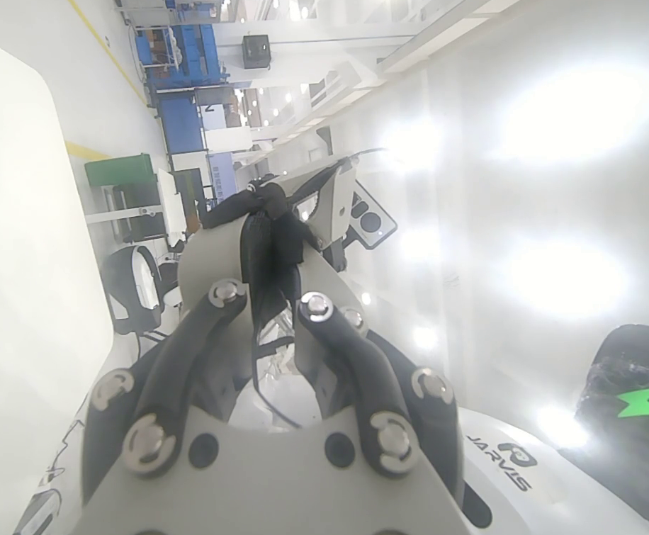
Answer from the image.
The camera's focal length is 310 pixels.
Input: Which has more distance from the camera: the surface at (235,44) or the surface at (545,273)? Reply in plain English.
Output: Given the surface at (545,273) and the surface at (235,44), the farther one from the lens is the surface at (235,44).
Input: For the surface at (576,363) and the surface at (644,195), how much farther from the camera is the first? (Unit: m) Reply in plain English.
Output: The depth offset of the surface at (576,363) relative to the surface at (644,195) is 0.92 m.
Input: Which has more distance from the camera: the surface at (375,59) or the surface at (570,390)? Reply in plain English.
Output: Of the surface at (570,390) and the surface at (375,59), the more distant from the viewpoint is the surface at (375,59).
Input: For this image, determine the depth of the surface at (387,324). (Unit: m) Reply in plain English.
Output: The surface at (387,324) sits 6.09 m from the camera.
